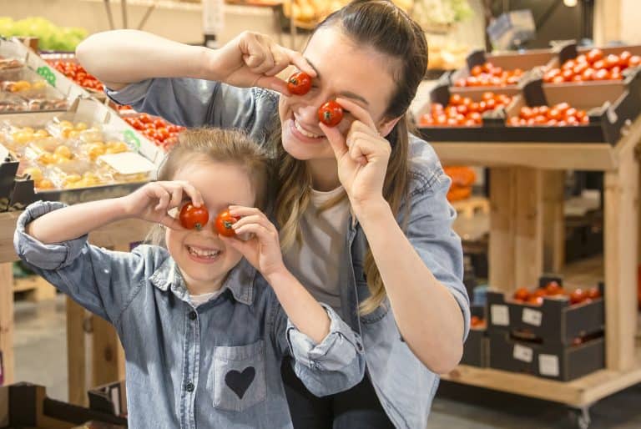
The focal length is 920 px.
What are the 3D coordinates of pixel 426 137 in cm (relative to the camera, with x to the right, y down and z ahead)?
(53, -38, 456)

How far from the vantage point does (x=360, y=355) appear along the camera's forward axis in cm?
162

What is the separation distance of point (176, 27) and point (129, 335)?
5.38m

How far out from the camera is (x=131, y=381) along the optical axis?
1769 millimetres

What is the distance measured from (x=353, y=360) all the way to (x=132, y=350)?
1.50 ft

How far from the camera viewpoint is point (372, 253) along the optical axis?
5.07ft

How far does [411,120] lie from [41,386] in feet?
4.63

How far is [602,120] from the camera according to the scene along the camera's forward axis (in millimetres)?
3867

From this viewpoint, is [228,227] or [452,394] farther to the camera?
[452,394]

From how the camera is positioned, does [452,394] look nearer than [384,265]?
No

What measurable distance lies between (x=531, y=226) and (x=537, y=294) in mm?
511

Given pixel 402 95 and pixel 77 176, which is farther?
pixel 77 176

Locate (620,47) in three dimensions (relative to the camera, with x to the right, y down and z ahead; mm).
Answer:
(1509, -841, 4645)

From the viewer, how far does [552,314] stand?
13.2 ft

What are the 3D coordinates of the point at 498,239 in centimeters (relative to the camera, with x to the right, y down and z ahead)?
(93, 13, 481)

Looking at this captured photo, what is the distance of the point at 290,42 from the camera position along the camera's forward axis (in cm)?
766

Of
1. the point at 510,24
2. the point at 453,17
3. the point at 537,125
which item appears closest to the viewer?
the point at 537,125

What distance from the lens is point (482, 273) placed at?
5.80m

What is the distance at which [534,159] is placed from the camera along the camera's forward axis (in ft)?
13.6

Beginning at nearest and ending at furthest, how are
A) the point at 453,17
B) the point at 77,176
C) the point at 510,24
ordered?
the point at 77,176 → the point at 510,24 → the point at 453,17

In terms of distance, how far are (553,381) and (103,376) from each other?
201 centimetres

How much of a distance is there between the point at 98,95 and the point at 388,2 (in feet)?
5.31

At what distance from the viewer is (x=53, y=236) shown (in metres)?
1.58
